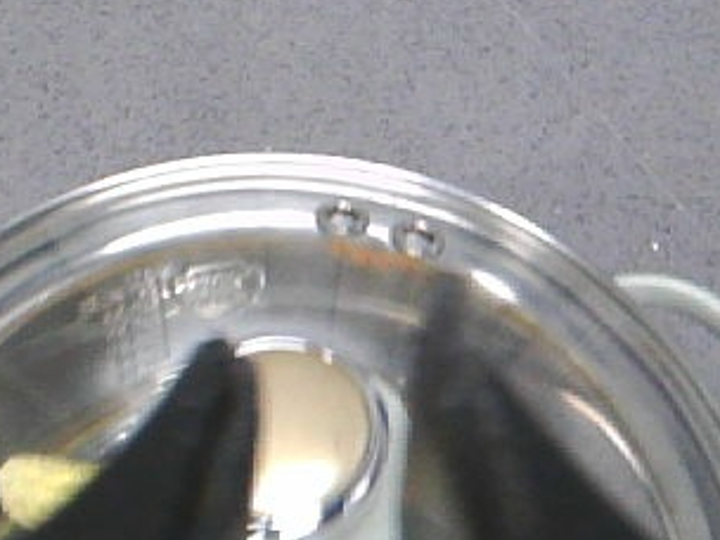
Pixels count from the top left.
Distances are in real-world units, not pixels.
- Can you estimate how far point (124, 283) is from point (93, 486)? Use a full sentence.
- A string stretched from point (93, 486) to point (124, 283) would measure 25.5 cm.
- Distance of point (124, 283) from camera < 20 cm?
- nope
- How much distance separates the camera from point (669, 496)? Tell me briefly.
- The camera is separated from point (669, 496) by 30.0 cm.
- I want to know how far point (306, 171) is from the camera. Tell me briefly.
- The depth of point (306, 171) is 34.4 cm.
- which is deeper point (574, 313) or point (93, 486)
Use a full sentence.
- Out of point (574, 313) and point (93, 486), the one further from the camera is point (574, 313).
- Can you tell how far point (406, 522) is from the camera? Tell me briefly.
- Point (406, 522) lies at roughly 12.0 cm from the camera.
